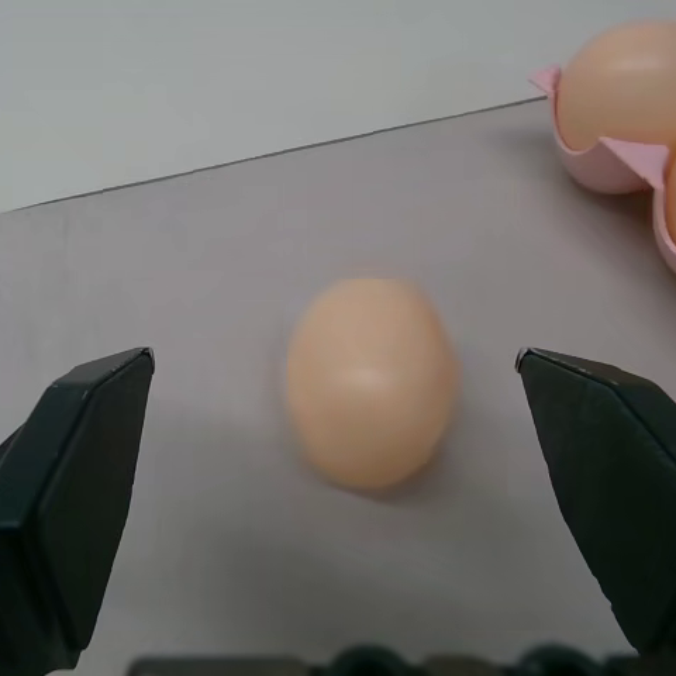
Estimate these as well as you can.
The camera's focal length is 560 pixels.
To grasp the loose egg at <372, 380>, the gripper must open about 39mm.
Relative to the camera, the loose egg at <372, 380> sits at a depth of 116mm.
